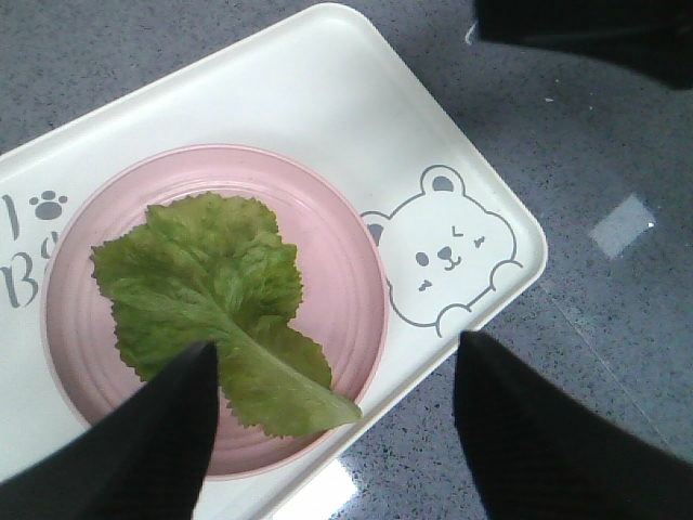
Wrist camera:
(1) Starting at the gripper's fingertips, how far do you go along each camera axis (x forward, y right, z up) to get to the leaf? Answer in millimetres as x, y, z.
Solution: (201, -79, 9)
